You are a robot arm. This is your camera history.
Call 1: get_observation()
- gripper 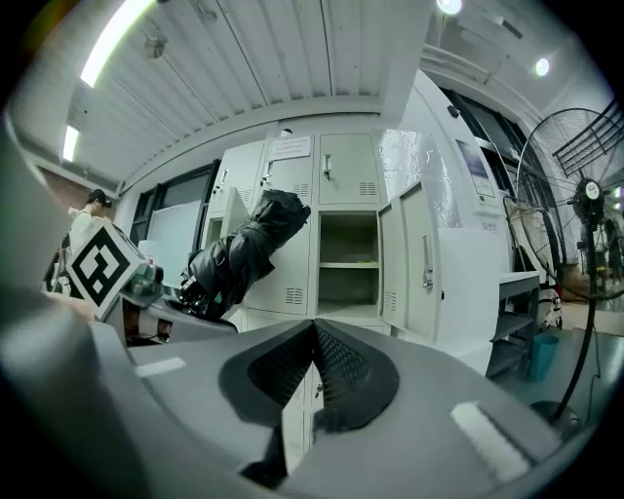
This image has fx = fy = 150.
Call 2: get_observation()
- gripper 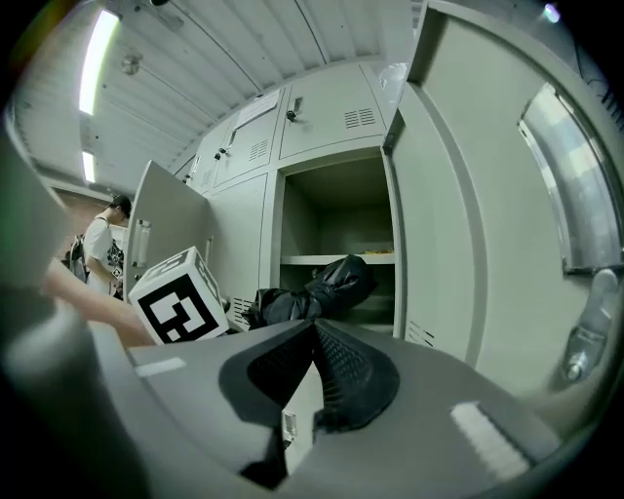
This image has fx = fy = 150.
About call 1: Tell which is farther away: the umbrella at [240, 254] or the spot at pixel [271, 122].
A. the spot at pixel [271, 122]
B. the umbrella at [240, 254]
A
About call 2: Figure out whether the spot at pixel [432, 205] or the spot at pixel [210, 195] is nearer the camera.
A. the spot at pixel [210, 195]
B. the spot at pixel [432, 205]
B
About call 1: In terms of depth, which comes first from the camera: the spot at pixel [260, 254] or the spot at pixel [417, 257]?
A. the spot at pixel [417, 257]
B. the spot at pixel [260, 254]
B
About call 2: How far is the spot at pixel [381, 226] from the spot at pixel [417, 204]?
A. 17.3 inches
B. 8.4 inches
A
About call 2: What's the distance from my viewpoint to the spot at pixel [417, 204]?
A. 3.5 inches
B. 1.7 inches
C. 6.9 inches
C
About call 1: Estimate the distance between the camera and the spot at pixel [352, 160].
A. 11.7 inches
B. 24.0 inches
B
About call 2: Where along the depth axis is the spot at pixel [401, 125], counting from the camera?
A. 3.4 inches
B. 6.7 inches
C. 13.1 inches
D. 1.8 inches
B
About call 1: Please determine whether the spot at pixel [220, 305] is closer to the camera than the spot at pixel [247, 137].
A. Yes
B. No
A
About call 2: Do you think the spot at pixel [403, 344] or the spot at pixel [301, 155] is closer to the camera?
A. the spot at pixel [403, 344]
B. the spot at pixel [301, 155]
A
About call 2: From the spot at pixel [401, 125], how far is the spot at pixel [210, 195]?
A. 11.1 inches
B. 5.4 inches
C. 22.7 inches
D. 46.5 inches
C
